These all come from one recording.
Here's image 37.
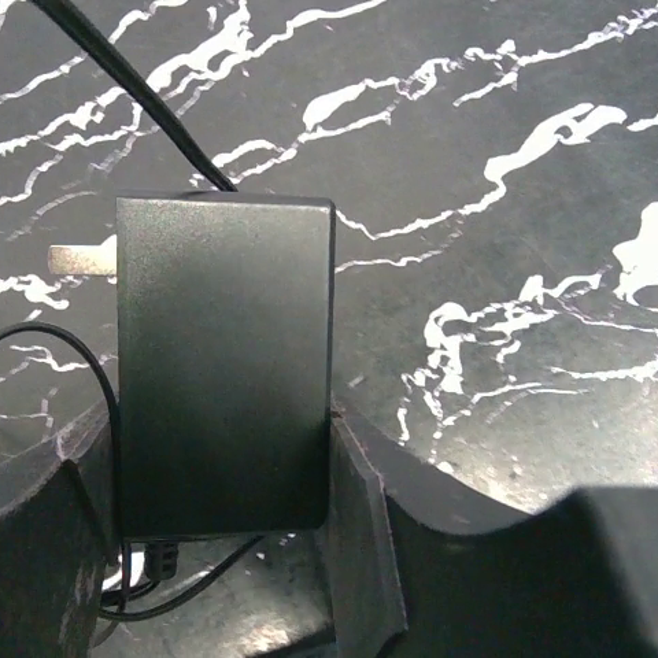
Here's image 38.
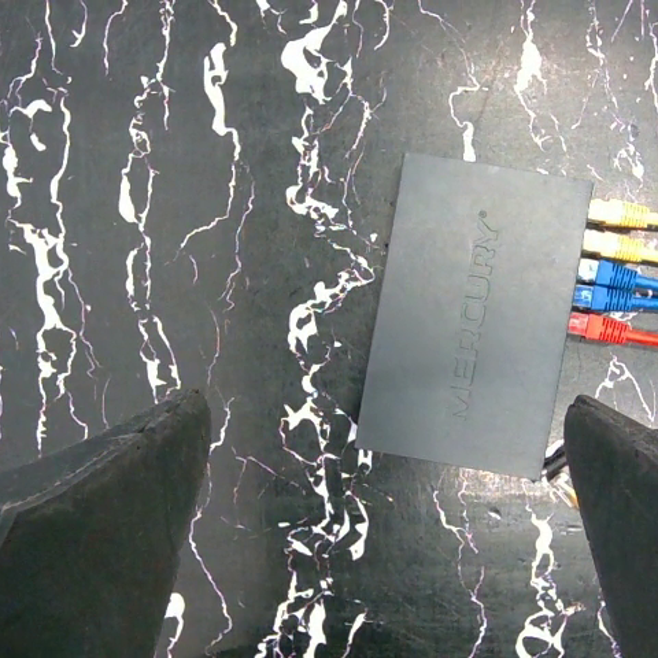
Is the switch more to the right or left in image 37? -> Left.
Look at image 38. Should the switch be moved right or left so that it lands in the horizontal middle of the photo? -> Left.
